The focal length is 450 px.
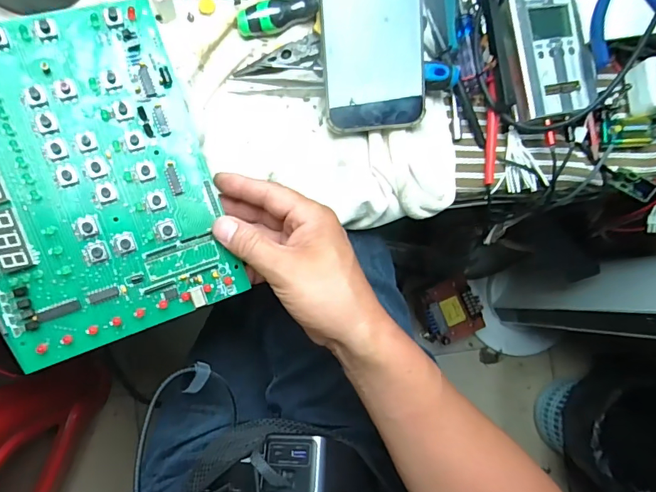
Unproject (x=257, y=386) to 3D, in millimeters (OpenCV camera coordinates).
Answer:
(-77, 152, 469)

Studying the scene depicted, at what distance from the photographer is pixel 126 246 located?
0.961 feet

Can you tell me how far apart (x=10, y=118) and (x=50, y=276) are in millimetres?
105

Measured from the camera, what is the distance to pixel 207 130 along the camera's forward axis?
37.8 centimetres

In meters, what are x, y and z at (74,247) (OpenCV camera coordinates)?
(-0.170, 0.001, 0.286)

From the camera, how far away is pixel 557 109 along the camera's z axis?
396 mm

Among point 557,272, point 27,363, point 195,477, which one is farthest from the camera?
point 557,272

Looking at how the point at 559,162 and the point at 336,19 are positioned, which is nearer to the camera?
the point at 336,19

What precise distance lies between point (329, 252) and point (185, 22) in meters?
0.248

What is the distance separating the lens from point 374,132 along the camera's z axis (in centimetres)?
38.7

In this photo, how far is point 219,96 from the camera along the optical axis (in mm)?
381

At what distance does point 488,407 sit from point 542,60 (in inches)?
35.22

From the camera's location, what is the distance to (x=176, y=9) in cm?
38.7

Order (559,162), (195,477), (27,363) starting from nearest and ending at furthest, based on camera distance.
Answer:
1. (27,363)
2. (195,477)
3. (559,162)

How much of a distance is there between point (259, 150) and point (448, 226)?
586mm

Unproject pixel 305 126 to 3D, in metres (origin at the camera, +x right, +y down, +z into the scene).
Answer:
(-0.021, -0.100, 0.390)

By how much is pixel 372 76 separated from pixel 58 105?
0.754ft

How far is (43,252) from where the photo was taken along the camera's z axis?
10.99 inches

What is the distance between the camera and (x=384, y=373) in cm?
30.7

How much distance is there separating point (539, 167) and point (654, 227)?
0.165 m

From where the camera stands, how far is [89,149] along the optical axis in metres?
0.293

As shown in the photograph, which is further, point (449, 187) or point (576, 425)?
point (576, 425)

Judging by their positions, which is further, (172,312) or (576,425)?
(576,425)
